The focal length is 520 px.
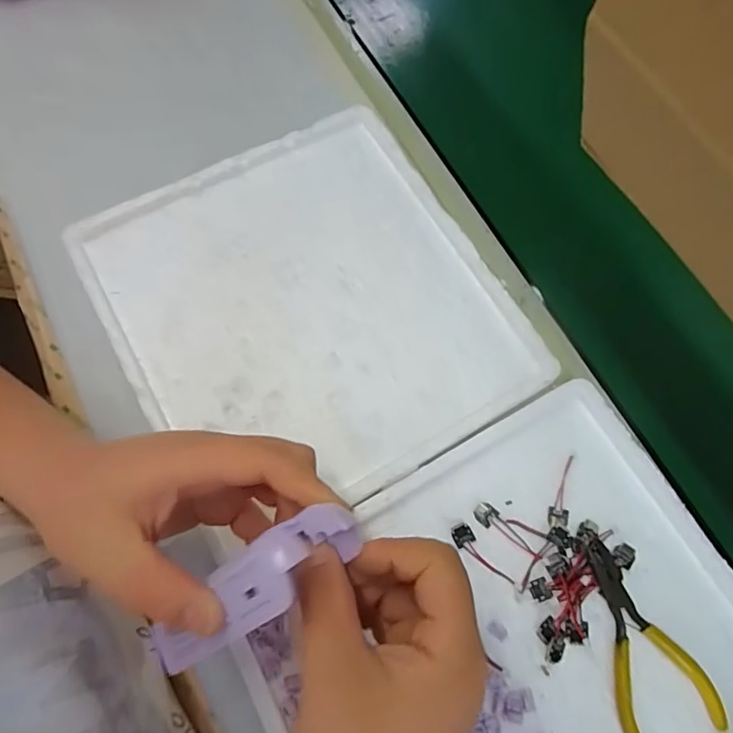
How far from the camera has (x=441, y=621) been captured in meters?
0.19

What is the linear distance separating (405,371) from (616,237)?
21.2 centimetres

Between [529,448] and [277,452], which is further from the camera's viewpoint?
[529,448]

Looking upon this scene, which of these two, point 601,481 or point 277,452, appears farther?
point 601,481

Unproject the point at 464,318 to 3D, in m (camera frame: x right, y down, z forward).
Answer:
(0.071, -0.034, 0.367)

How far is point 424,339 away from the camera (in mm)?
366

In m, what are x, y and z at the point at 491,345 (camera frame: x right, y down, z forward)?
(0.088, -0.014, 0.357)

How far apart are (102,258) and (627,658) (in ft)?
1.41

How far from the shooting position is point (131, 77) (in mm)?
485

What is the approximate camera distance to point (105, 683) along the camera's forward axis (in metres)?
0.23

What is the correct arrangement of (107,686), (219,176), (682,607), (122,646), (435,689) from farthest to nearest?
(219,176) → (682,607) → (122,646) → (107,686) → (435,689)

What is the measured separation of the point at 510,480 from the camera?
0.33 m

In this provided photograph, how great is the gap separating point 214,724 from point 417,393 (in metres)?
0.23

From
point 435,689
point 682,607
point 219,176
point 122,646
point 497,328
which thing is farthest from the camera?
point 219,176

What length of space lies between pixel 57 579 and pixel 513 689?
0.784 feet

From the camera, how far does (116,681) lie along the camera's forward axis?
23.8 centimetres

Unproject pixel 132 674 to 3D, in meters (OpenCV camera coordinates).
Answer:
(-0.111, 0.147, 0.255)

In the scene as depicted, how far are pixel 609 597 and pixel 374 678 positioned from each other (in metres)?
0.18

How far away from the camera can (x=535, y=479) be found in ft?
1.07

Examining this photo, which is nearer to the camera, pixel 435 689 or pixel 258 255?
pixel 435 689

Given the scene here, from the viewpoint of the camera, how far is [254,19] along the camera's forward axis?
1.608ft

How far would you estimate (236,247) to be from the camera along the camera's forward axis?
395 millimetres
